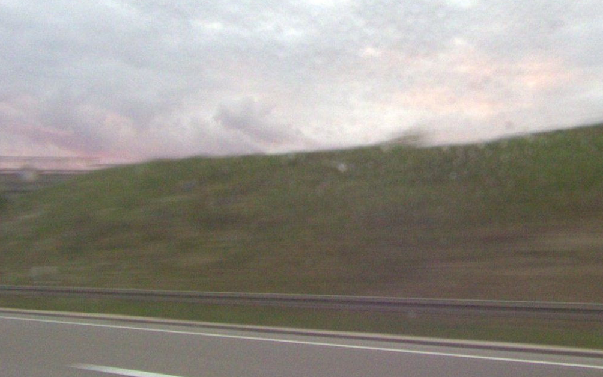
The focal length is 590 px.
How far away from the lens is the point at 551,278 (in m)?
13.6

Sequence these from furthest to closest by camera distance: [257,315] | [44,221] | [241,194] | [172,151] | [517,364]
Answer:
1. [172,151]
2. [44,221]
3. [241,194]
4. [257,315]
5. [517,364]

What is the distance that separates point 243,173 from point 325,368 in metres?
22.2

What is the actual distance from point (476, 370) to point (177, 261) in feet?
56.2

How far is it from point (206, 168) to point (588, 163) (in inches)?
788

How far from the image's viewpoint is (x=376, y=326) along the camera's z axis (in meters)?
13.2

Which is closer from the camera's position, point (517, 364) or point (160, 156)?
point (517, 364)

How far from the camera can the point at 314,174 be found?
25.5 meters

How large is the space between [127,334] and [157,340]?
4.98 ft

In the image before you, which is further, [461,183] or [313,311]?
[461,183]

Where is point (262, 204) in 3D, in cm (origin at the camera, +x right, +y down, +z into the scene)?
(-153, 64, 2448)

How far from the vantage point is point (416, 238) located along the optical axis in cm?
1771

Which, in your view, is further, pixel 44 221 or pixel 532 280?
pixel 44 221

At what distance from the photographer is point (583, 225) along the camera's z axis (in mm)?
15096

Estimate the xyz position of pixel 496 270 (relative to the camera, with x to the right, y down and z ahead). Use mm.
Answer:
(5099, 2017, 14769)

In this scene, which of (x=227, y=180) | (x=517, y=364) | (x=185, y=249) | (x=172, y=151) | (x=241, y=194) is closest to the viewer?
(x=517, y=364)

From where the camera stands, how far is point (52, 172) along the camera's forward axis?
157ft

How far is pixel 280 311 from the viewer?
661 inches

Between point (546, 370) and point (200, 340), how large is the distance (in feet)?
22.1

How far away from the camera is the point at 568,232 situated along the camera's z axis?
1498 cm

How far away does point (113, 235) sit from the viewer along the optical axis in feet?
92.9

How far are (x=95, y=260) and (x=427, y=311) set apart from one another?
1885cm

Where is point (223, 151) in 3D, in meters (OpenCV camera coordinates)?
(-4.04, -1.82, 32.82)
